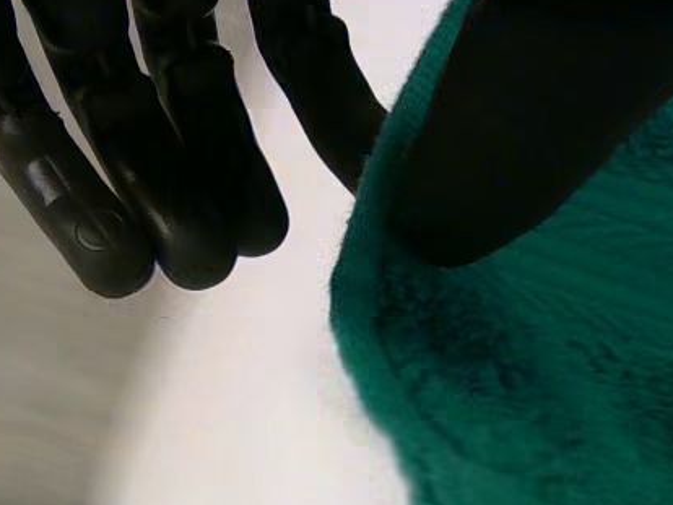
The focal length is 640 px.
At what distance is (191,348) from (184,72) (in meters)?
0.47

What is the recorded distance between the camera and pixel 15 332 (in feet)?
1.80

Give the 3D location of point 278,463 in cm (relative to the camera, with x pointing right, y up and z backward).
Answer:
(-3.8, -13.8, -40.8)

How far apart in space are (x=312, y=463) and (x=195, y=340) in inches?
8.97

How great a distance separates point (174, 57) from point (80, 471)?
576 mm

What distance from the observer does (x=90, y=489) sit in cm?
60.6

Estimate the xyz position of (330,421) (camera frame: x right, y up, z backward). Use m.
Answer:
(-0.004, -0.102, -0.380)

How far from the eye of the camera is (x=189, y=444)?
51.7 cm

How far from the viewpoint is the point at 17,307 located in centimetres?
54.6

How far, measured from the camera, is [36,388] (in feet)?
1.85

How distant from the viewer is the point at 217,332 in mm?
543

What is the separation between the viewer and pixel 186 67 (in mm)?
133

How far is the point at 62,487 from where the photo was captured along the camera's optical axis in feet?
1.94

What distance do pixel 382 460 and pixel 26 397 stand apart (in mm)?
385

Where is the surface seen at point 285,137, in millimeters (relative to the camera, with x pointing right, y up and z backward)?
(-46, 100, -562)

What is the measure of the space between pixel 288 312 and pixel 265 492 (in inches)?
4.99

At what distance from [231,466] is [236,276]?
16.6 centimetres

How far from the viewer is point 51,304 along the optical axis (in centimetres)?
56.2
